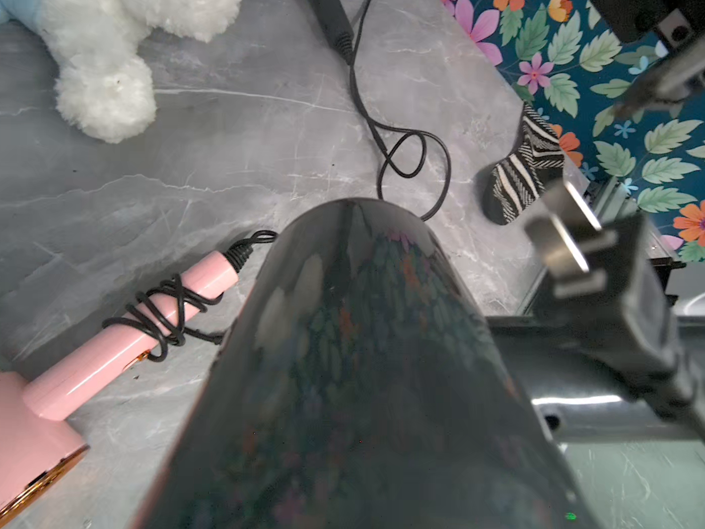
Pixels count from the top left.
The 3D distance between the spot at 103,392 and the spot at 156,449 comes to 2.5 in.
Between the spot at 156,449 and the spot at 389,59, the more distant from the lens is the spot at 389,59.
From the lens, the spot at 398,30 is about 20.4 in away.
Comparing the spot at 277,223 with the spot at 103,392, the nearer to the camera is the spot at 103,392.
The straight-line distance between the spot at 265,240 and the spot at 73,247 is 6.5 in.
